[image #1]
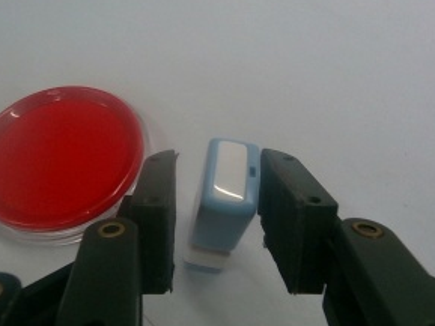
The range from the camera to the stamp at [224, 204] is 3.4 in.
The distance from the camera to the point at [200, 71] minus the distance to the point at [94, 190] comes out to 2.3 in.
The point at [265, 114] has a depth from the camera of 7.0 in.
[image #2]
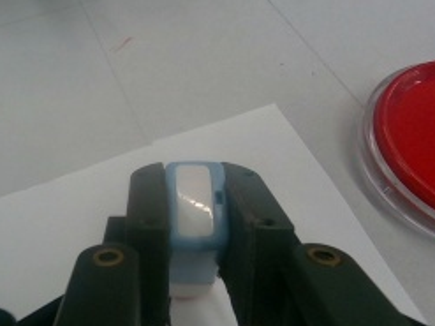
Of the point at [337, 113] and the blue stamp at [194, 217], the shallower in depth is the blue stamp at [194, 217].
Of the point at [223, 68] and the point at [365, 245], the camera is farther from the point at [223, 68].
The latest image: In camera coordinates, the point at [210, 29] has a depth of 7.7 in.
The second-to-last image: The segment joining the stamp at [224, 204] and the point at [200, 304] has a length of 2.3 in.
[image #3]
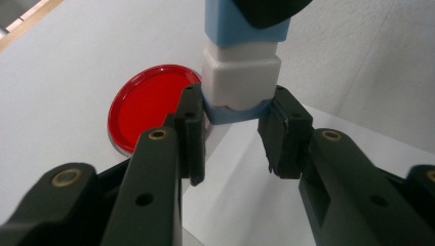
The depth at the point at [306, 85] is 6.2 in.
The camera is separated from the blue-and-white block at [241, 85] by 3.1 in.
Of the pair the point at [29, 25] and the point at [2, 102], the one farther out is the point at [29, 25].
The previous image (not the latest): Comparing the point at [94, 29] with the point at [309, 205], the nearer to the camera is the point at [309, 205].
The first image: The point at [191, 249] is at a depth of 4.0 in.
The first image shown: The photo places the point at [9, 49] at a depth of 7.5 in.
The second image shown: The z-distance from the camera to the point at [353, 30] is 7.9 in.
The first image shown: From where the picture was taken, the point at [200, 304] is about 4.9 in away.
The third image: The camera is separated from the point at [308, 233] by 4.5 in.
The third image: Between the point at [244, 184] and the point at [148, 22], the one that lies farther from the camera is the point at [148, 22].
